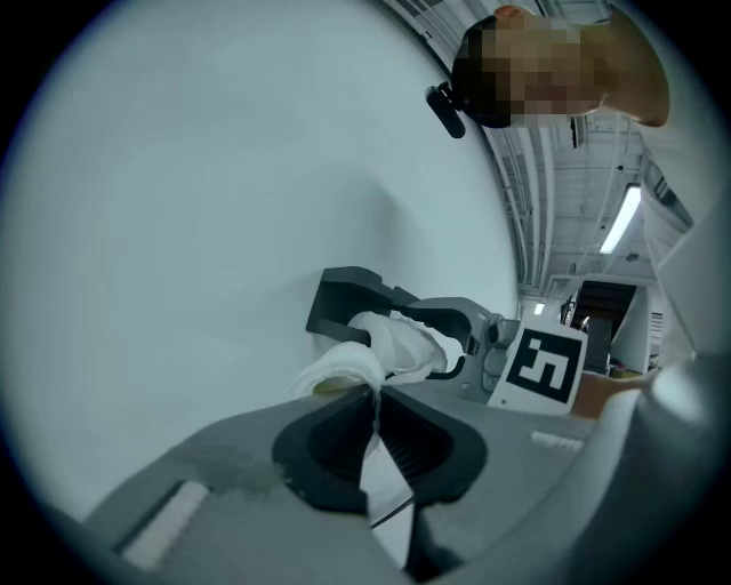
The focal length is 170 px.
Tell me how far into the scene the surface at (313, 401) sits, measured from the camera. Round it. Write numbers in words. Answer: seven centimetres
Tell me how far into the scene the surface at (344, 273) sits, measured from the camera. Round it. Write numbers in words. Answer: twenty-one centimetres
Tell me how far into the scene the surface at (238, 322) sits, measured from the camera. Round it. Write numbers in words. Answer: nineteen centimetres
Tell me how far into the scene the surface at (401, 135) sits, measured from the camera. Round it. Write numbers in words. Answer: thirty-seven centimetres
